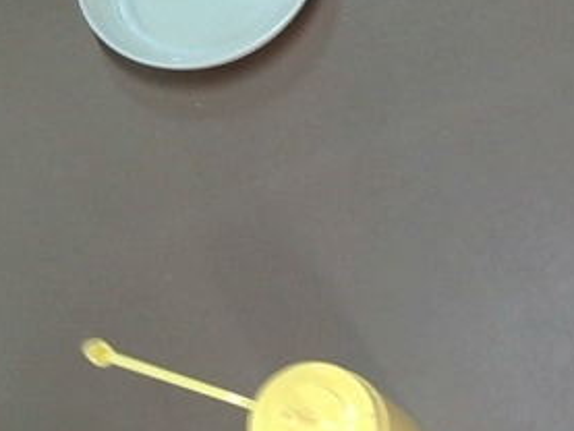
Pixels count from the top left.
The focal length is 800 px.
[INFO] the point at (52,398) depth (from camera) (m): 0.597
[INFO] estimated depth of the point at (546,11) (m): 0.588
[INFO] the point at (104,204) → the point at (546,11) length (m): 0.359
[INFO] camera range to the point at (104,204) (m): 0.637
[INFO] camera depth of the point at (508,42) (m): 0.588
